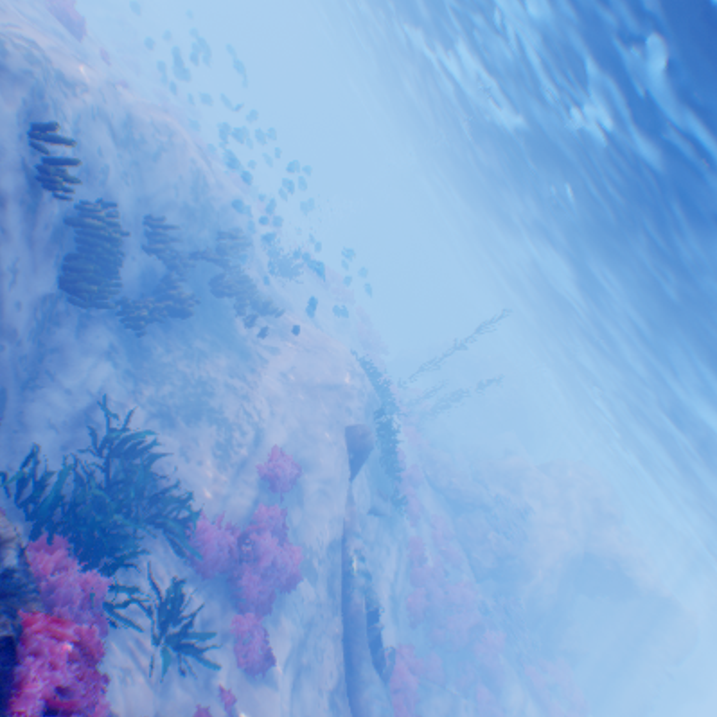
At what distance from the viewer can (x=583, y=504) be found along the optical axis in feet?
109

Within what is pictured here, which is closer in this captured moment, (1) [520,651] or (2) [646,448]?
(1) [520,651]

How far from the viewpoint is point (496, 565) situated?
26.3 m

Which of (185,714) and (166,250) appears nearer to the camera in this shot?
(185,714)

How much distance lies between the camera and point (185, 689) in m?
8.89

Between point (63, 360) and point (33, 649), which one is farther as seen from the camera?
point (63, 360)

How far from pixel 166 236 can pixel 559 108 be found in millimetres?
12103

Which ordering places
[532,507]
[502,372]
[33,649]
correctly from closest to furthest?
[33,649] → [532,507] → [502,372]

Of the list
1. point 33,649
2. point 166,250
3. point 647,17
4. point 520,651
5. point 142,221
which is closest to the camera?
point 33,649

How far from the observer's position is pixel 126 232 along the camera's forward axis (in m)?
12.5

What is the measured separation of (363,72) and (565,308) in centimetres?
3169

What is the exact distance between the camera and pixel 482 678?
23381mm

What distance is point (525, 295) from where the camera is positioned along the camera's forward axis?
42.5m

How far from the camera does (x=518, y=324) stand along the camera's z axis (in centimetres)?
5571

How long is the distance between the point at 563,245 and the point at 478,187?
36.0 ft

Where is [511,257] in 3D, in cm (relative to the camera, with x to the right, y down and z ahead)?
(995, -661, 3905)

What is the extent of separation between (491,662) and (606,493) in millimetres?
18205

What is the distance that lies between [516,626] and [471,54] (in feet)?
76.5

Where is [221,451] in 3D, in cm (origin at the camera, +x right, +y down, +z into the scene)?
(-336, 228, 1371)

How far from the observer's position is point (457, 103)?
28.3 m

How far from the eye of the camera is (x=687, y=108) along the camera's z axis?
12.1 metres

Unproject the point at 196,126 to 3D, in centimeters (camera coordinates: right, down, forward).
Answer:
(-792, -1119, 2768)

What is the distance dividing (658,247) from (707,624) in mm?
55528
